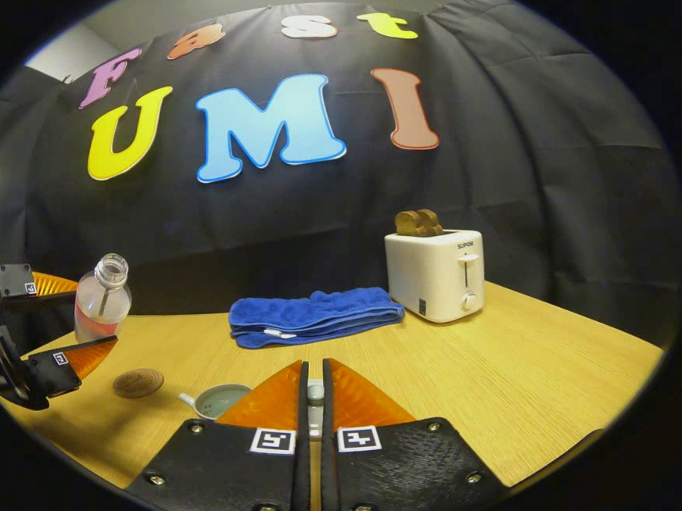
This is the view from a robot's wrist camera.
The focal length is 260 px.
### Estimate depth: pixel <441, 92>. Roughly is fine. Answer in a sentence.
Pixel <441, 92> lies at roughly 25 inches from the camera.

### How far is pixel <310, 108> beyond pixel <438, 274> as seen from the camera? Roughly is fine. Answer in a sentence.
The camera's distance to pixel <310, 108> is greater than its distance to pixel <438, 274> by 7 inches.

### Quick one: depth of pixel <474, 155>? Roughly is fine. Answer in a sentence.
Looking through the camera, pixel <474, 155> is about 25 inches away.

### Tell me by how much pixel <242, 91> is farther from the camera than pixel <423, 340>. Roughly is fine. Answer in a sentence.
Measured from the camera, pixel <242, 91> sits behind pixel <423, 340> by 7 inches.

